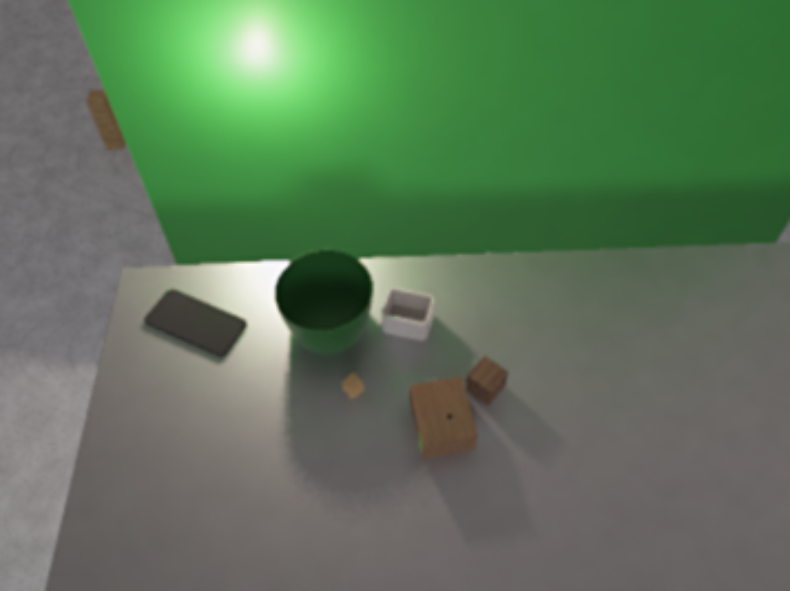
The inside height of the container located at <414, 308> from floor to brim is 4 cm.
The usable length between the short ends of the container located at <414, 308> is 6 cm.
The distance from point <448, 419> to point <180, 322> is 44 cm.
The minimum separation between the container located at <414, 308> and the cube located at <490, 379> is 10 cm.
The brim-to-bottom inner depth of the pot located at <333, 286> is 8 cm.
